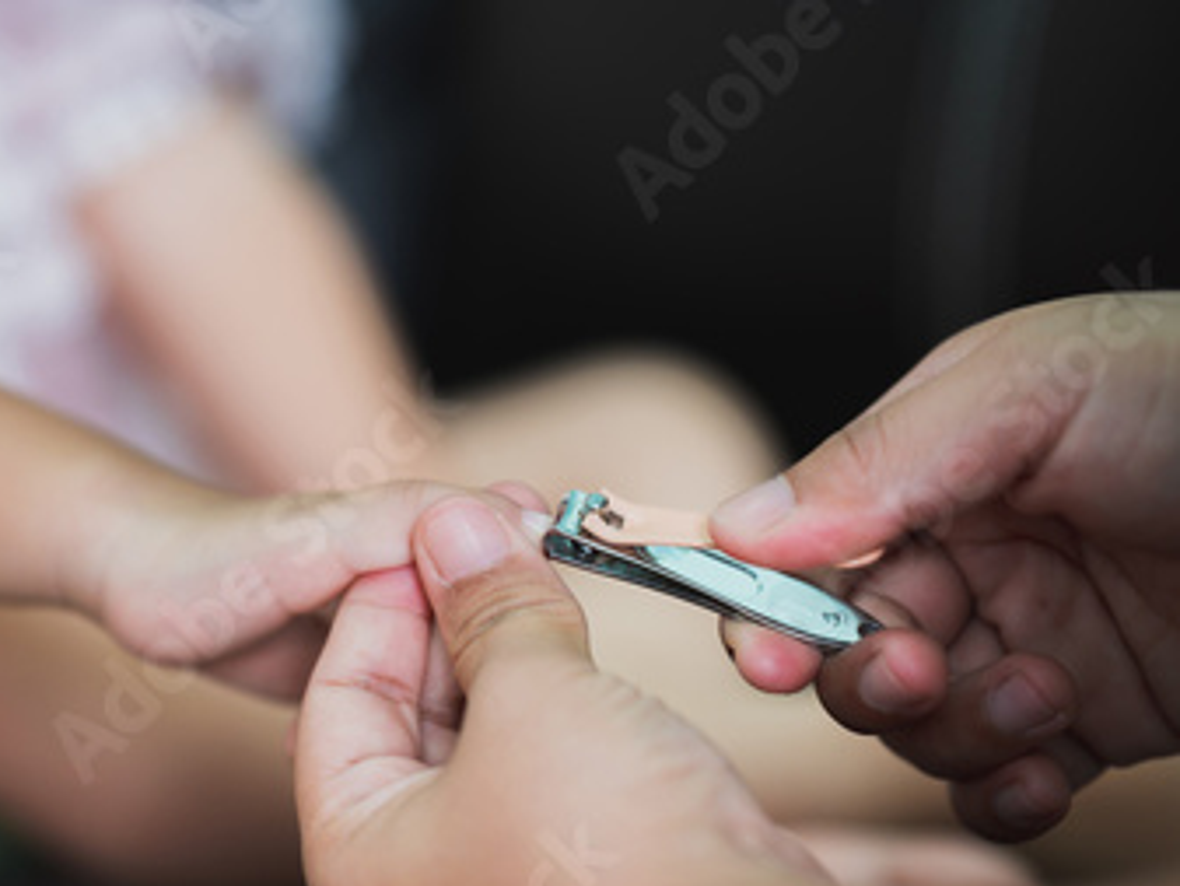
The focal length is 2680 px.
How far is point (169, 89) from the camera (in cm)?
67.7
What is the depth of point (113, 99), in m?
0.670
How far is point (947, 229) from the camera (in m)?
0.669
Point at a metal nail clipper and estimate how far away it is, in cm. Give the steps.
Pixel: (695, 569)
Edges: (558, 516), (880, 628)
Size in the image = √((880 - 558)² + (628 - 516)²) = 341 px
Real size ≈ 5.8 cm
Depth = focal length × real size / size in the image = 2680 × 5.8 / 341 = 45.6 cm
